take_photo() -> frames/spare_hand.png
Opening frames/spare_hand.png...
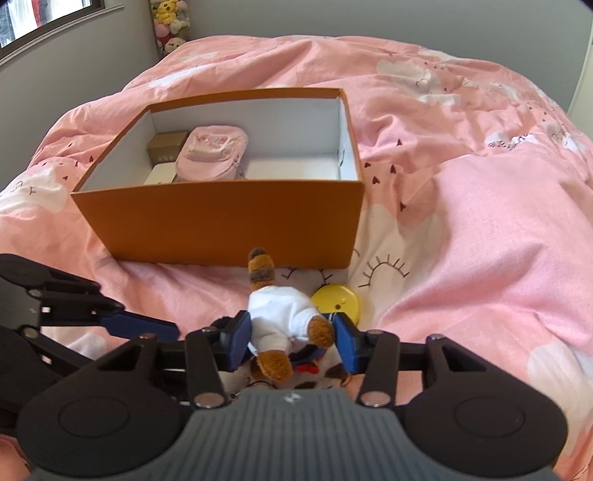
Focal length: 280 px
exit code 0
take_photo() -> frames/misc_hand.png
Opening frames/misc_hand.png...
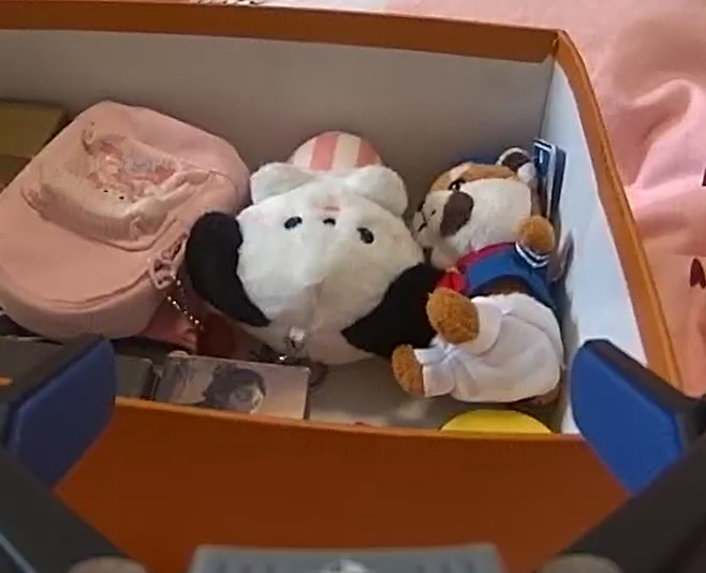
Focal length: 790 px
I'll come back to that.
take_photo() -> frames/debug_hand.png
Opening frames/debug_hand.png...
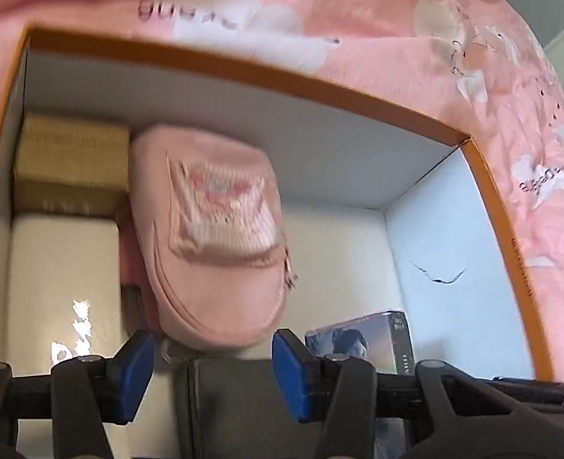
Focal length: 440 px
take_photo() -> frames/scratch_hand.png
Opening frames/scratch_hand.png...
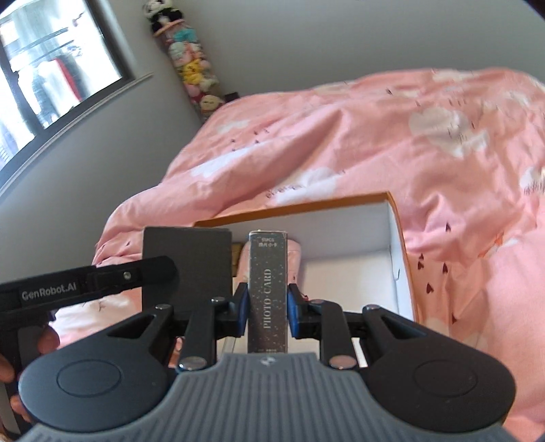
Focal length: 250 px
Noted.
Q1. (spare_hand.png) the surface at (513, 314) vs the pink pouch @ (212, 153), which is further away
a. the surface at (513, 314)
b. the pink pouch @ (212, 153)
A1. b. the pink pouch @ (212, 153)

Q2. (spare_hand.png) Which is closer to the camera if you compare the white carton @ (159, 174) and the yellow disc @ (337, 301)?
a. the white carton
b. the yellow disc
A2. b. the yellow disc

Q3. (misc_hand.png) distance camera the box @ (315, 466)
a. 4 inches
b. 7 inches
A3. b. 7 inches

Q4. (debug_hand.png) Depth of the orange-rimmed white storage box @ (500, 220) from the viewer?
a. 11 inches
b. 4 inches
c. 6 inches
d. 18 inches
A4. a. 11 inches

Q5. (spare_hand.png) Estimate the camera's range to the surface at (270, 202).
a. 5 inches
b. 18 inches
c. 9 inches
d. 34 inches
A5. c. 9 inches

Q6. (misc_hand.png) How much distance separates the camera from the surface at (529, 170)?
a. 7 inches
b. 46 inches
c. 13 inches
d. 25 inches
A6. c. 13 inches

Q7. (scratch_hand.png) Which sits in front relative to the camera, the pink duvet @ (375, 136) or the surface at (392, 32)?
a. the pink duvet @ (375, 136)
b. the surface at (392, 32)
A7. a. the pink duvet @ (375, 136)

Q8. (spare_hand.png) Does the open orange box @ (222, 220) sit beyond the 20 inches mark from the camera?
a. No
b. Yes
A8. a. No

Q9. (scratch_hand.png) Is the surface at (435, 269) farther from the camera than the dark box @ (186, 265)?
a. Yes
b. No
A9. a. Yes

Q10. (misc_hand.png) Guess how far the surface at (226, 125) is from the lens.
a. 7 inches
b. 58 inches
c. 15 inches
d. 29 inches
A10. c. 15 inches

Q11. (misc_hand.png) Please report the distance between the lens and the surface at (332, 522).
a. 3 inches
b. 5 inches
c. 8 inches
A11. c. 8 inches

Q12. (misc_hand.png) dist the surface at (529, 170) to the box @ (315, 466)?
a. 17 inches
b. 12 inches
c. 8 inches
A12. c. 8 inches

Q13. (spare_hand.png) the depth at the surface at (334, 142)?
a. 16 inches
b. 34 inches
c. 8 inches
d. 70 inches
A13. a. 16 inches

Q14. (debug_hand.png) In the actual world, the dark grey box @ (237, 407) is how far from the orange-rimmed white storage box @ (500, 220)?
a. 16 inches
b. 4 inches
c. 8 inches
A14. c. 8 inches

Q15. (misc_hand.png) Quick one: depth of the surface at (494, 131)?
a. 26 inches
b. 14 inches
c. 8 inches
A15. b. 14 inches

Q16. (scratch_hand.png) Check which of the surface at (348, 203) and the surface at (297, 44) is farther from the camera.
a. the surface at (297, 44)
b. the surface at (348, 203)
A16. a. the surface at (297, 44)

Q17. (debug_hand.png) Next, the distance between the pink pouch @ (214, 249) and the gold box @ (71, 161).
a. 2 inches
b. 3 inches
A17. b. 3 inches

